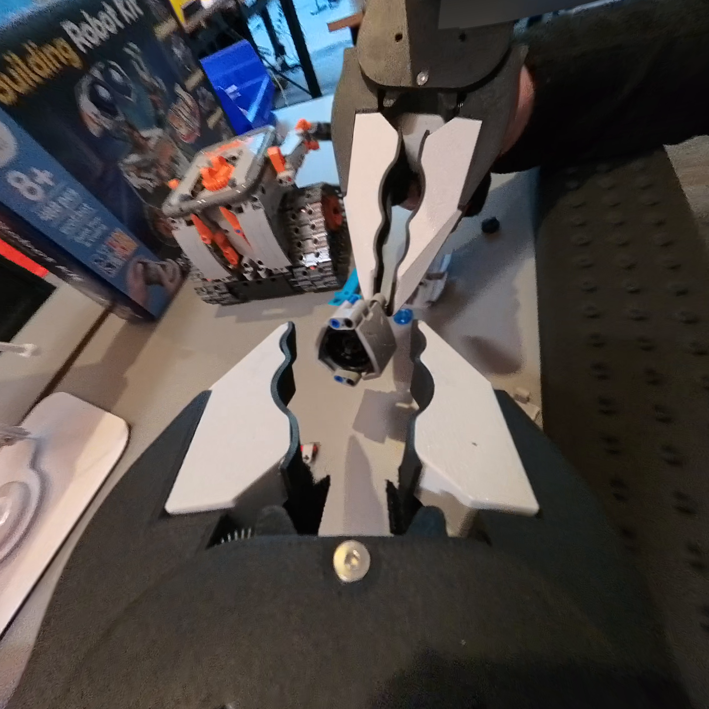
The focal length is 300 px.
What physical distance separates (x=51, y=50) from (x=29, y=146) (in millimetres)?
88

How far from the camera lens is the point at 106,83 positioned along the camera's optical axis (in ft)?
0.953

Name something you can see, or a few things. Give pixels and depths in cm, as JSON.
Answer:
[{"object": "dark printed cardboard box", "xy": [88, 153], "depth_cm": 28.1}]

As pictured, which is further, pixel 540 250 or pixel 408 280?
pixel 540 250

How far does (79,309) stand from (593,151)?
0.628 m

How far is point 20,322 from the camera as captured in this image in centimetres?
107.3

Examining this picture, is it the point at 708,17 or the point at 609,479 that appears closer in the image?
the point at 609,479

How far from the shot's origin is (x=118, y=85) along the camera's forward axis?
0.300 meters

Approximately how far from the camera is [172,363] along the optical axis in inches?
12.44

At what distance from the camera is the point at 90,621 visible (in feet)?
0.151

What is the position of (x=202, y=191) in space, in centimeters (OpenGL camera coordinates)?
(-13.0, 13.9, -25.4)

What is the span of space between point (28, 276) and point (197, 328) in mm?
1289

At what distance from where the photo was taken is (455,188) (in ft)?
0.489

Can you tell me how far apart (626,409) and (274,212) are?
0.272 m

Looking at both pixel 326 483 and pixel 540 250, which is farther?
pixel 540 250

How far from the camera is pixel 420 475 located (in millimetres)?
69

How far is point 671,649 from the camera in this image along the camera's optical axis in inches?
4.65

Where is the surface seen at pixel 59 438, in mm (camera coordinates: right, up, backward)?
(-299, -85, -301)
